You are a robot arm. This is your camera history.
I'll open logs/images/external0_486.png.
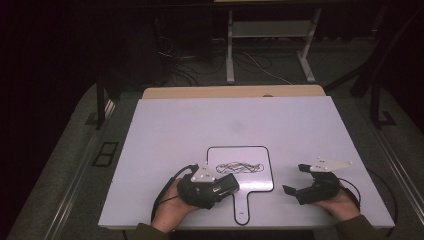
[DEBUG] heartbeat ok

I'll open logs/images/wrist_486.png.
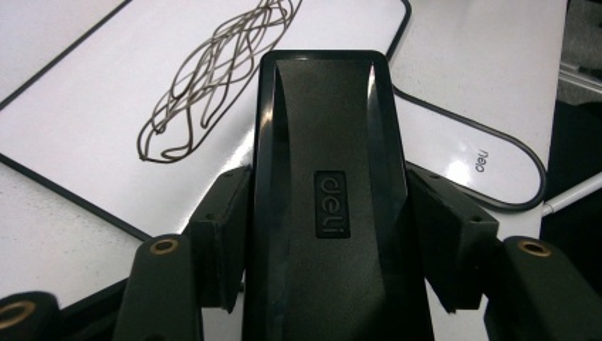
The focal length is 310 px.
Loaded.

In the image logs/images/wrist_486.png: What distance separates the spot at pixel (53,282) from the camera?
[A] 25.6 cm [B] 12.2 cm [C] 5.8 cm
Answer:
B
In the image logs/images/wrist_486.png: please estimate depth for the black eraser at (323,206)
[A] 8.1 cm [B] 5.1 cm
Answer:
A
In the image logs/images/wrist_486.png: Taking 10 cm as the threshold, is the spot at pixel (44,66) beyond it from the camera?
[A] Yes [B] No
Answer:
A
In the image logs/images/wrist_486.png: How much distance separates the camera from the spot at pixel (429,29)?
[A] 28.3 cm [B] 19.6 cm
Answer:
B
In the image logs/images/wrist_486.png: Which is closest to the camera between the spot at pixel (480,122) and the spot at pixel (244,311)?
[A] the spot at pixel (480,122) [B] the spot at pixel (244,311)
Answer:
B
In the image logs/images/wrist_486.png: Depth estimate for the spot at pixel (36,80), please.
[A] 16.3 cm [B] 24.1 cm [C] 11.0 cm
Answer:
A
